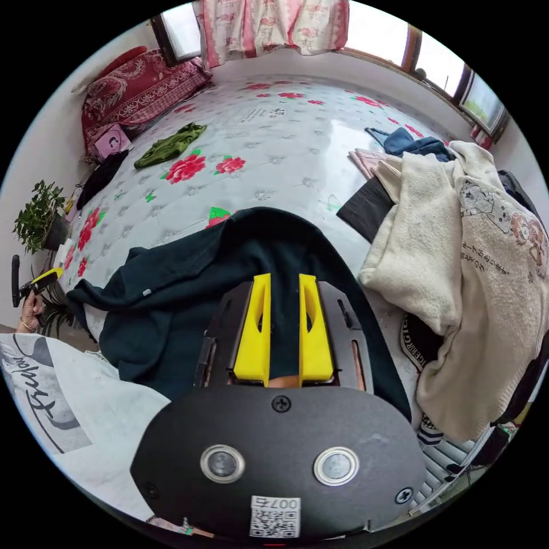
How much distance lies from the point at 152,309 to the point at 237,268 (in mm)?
192

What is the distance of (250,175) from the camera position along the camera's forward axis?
0.344m

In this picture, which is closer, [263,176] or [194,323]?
[194,323]

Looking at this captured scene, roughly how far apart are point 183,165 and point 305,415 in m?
0.609

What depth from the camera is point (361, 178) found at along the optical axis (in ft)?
1.079

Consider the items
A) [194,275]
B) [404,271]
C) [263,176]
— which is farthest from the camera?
[263,176]

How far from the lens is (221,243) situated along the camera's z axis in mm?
272

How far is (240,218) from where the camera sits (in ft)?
0.835

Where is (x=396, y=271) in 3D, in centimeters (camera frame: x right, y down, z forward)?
(19.3, -1.4, 21.1)

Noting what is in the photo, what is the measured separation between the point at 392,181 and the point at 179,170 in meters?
0.606

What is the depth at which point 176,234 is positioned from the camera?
0.315 meters

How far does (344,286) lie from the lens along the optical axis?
251 millimetres

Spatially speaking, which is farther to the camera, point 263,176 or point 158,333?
point 263,176

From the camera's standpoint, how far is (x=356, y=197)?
0.310 m

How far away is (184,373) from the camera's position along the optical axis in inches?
9.14

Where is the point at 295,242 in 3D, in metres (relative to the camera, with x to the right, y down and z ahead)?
(0.037, -0.065, 0.274)

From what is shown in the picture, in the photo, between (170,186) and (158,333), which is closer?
(158,333)

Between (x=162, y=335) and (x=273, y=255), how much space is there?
0.848ft

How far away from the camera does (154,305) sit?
0.836 ft

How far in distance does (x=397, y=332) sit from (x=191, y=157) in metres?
0.721

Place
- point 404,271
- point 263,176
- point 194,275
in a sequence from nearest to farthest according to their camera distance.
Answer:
point 404,271, point 194,275, point 263,176

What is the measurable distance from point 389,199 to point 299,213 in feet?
0.764

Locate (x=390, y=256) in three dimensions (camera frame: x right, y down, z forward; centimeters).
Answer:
(20.4, -4.2, 23.9)
